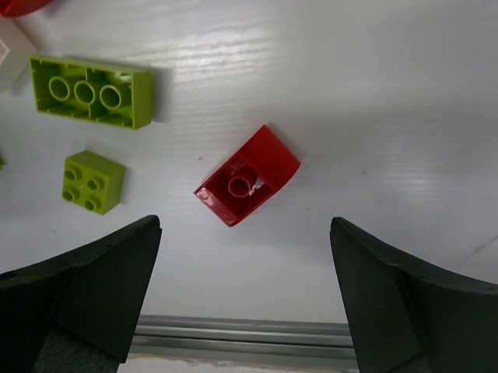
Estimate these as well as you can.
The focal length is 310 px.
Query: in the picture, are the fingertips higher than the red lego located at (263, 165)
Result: No.
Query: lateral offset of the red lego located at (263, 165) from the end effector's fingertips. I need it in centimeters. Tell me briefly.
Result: Should be 1.0 centimeters to the right.
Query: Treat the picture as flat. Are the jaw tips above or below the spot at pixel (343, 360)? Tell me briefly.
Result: In the picture, the jaw tips are above the spot at pixel (343, 360).
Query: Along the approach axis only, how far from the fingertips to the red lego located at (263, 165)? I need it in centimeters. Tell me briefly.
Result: Around 3.4 centimeters forward.
